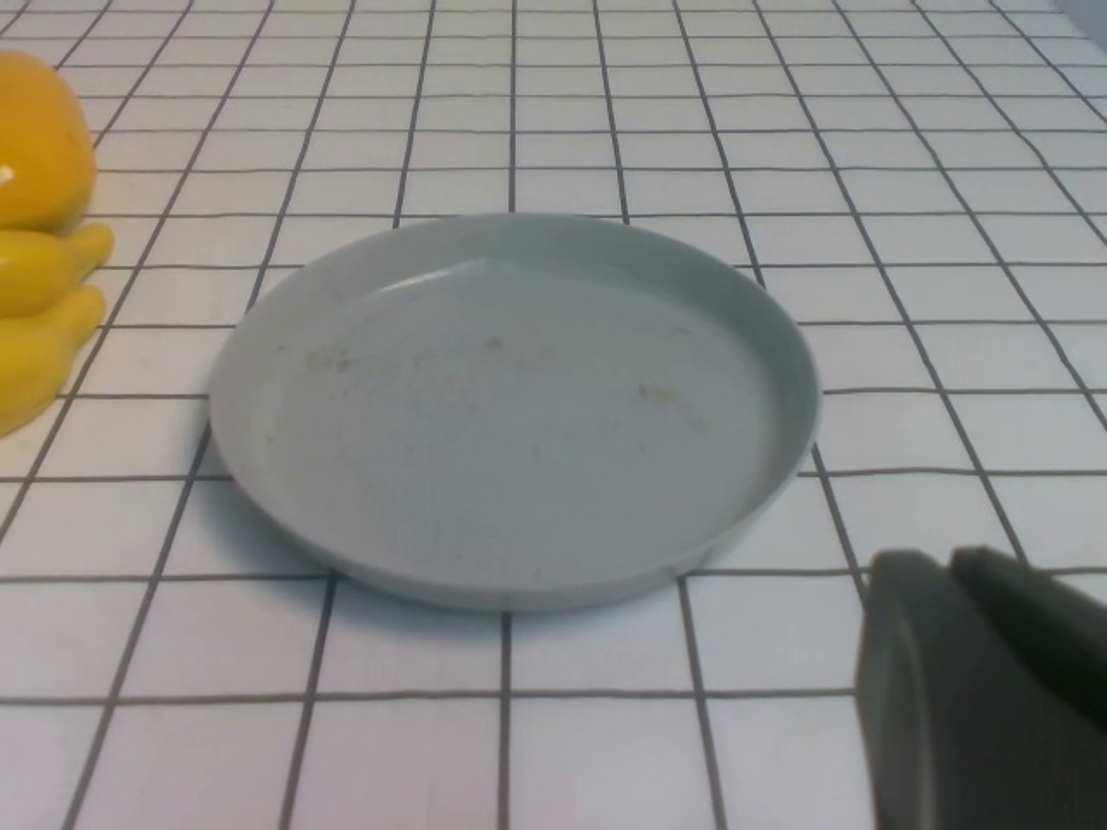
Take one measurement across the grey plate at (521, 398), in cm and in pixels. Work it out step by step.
True span: about 19.0 cm
Edge pixels: (211, 413), (819, 413)
Span in pixels = 819 - 211 = 608 px
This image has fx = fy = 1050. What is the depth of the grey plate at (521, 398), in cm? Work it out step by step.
Distance = focal length * true span / span in pixels = 1050 * 19.0 / 608 = 32.8 cm
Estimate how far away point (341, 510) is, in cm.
31.6
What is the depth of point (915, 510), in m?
0.32
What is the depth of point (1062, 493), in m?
0.33
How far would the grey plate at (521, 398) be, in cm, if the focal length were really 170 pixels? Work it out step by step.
Distance = focal length * true span / span in pixels = 170 * 19.0 / 608 = 5.3 cm
